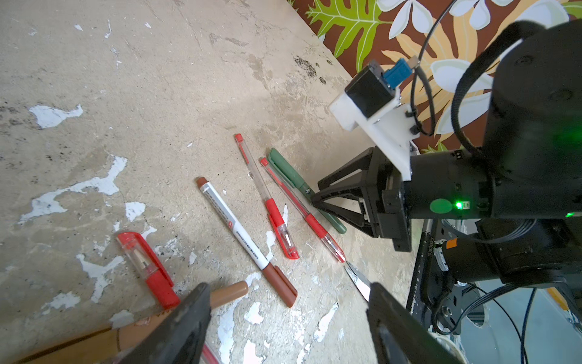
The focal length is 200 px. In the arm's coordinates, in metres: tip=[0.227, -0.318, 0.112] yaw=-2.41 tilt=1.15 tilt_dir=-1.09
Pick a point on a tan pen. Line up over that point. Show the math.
Tan pen: at (226, 291)
Going straight down, the gripper lands at: (230, 311)
Error right in the picture ~ -0.010 m
Error up in the picture ~ 0.011 m
Picture right, in the arm's axes = (cos(yaw), sin(yaw)) = (cos(-2.41), sin(-2.41)) = (-0.744, -0.668)
Picture up, in the arm's axes = (-sin(yaw), cos(yaw)) = (0.668, -0.744)
Move = error right * picture right + error up * picture up = -0.010 * (-0.744, -0.668) + 0.011 * (0.668, -0.744) = (0.015, -0.002) m
Target = tip + move = (0.227, -0.318) + (0.015, -0.002) = (0.242, -0.320) m
Distance to move = sqrt(0.015**2 + (-0.002)**2) = 0.015 m
Lined up before the move (within 0.02 m)? 0.015 < 0.02, so yes
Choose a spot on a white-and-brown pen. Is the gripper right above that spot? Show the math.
White-and-brown pen: at (232, 220)
Going straight down, the gripper lands at: (230, 311)
Error right in the picture ~ -0.012 m
Error up in the picture ~ 0.067 m
Picture right, in the arm's axes = (cos(yaw), sin(yaw)) = (cos(-2.41), sin(-2.41)) = (-0.744, -0.668)
Picture up, in the arm's axes = (-sin(yaw), cos(yaw)) = (0.668, -0.744)
Move = error right * picture right + error up * picture up = -0.012 * (-0.744, -0.668) + 0.067 * (0.668, -0.744) = (0.054, -0.042) m
Target = tip + move = (0.227, -0.318) + (0.054, -0.042) = (0.281, -0.360) m
Distance to move = sqrt(0.054**2 + (-0.042)**2) = 0.068 m
Lined up (within 0.02 m)? 0.068 >= 0.02, so no
